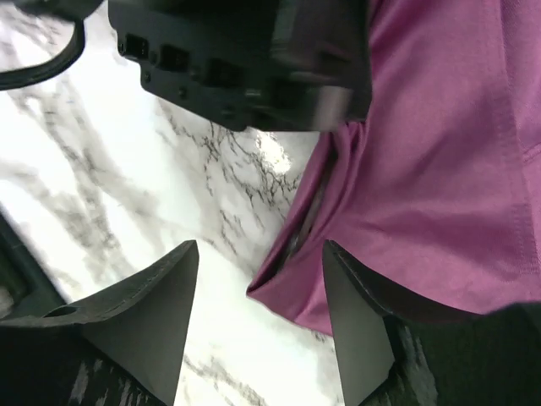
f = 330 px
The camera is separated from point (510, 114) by 145 mm.
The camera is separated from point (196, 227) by 210 mm.
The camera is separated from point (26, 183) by 244 mm.
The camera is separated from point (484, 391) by 41 mm.
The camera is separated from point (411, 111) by 157 mm.
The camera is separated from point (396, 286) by 92 mm.
